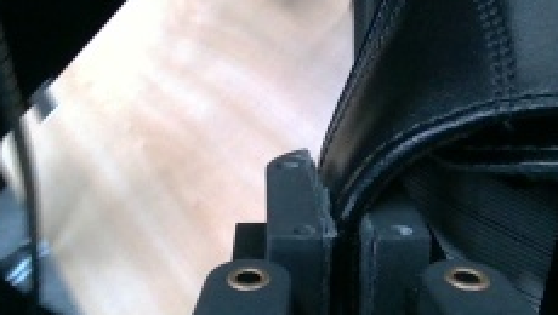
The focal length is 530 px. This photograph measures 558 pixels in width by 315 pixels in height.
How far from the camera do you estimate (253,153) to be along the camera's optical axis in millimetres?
402

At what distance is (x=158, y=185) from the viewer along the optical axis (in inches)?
17.00

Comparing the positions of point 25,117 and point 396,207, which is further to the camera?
point 25,117

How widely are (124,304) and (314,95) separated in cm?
21.4

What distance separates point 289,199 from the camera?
0.092 meters

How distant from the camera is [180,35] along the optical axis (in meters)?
0.500

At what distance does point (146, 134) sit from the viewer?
46.4 cm

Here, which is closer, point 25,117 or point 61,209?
point 61,209

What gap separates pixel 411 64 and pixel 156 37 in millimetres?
453

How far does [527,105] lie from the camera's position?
0.080 metres

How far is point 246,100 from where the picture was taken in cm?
42.8

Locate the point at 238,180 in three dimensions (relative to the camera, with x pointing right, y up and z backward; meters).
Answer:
(-0.030, -0.017, -0.398)

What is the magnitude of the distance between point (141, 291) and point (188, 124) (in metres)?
0.141

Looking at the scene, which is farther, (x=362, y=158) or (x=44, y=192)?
(x=44, y=192)

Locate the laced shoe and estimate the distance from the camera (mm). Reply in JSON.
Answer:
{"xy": [547, 32], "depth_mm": 85}

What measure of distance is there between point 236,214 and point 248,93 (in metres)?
0.104

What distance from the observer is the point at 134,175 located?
1.477 ft

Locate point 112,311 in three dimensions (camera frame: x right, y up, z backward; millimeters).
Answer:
(-127, -118, -401)
